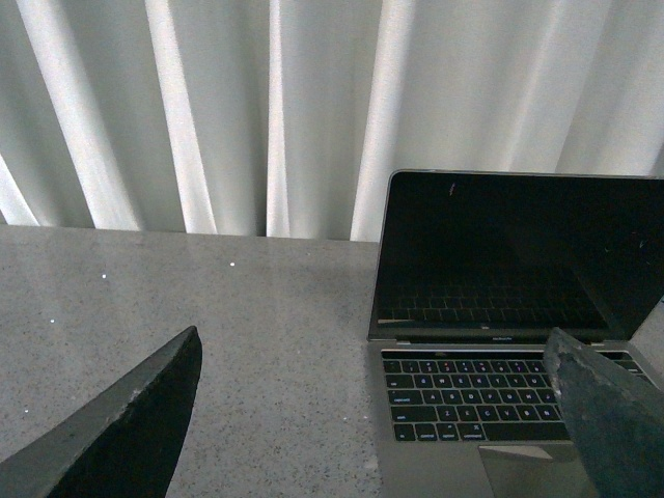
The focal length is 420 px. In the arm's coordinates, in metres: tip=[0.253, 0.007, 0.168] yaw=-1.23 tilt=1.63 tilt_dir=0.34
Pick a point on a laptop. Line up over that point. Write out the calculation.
Laptop: at (498, 343)
Spot straight below the gripper: below the picture
Error right in the picture ≈ 0.187 m
Error up in the picture ≈ 0.291 m
Picture right, in the arm's axes = (cos(yaw), sin(yaw)) = (cos(-1.23), sin(-1.23)) = (0.334, -0.942)
Picture up, in the arm's axes = (-sin(yaw), cos(yaw)) = (0.942, 0.334)
Move = error right × picture right + error up × picture up = 0.187 × (0.334, -0.942) + 0.291 × (0.942, 0.334) = (0.337, -0.079) m
Target = tip + move = (0.253, 0.007) + (0.337, -0.079) = (0.590, -0.072) m
Length of the move = √(0.337² + (-0.079)²) = 0.346 m
Lined up before moving (within 0.02 m)? 0.346 ≥ 0.02, so no
